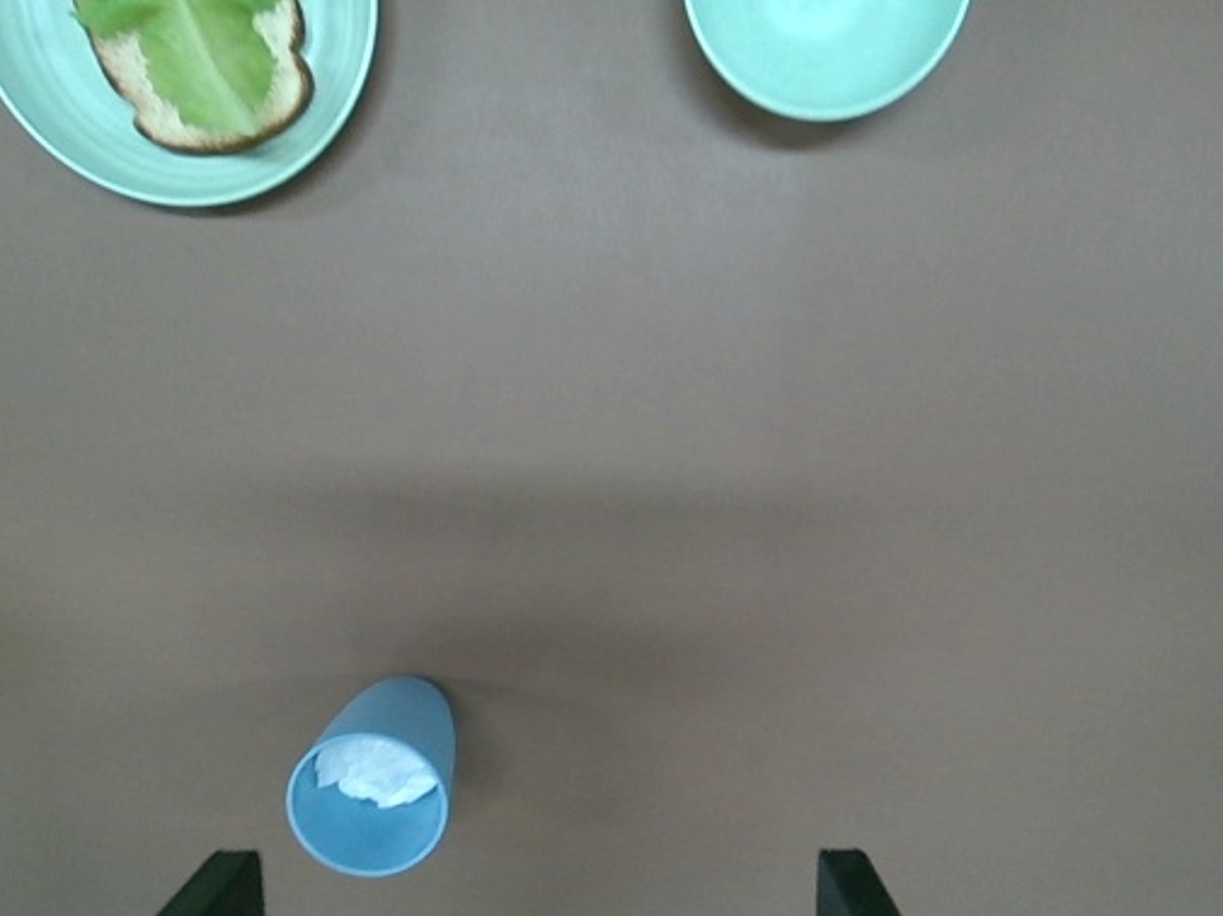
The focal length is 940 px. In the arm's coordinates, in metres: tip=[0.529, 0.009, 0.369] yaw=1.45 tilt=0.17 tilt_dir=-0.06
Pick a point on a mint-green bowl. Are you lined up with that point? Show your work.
Mint-green bowl: pixel (819, 18)
Going straight down, the gripper lands at: (576, 452)
Gap right in the picture: about 0.128 m
Gap up in the picture: about 0.219 m
Picture right, in the arm's axes = (cos(yaw), sin(yaw)) = (cos(1.45), sin(1.45)) = (0.121, 0.993)
Picture up, in the arm's axes = (-sin(yaw), cos(yaw)) = (-0.993, 0.121)
Move = gap right * picture right + gap up * picture up = 0.128 * (0.121, 0.993) + 0.219 * (-0.993, 0.121) = (-0.202, 0.154) m
Target = tip + move = (0.529, 0.009) + (-0.202, 0.154) = (0.327, 0.163) m
Length of the move = sqrt((-0.202)^2 + 0.154^2) = 0.254 m
Lined up (within 0.02 m)? 0.254 >= 0.02, so no
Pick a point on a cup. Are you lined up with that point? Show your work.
Cup: pixel (362, 837)
Going straight down, the gripper lands at: (576, 452)
Gap right in the picture: about -0.118 m
Gap up in the picture: about -0.187 m
Picture right, in the arm's axes = (cos(yaw), sin(yaw)) = (cos(1.45), sin(1.45)) = (0.121, 0.993)
Picture up, in the arm's axes = (-sin(yaw), cos(yaw)) = (-0.993, 0.121)
Move = gap right * picture right + gap up * picture up = -0.118 * (0.121, 0.993) + (-0.187) * (-0.993, 0.121) = (0.171, -0.140) m
Target = tip + move = (0.529, 0.009) + (0.171, -0.140) = (0.700, -0.131) m
Length of the move = sqrt(0.171^2 + (-0.140)^2) = 0.221 m
Lined up (within 0.02 m)? 0.221 >= 0.02, so no
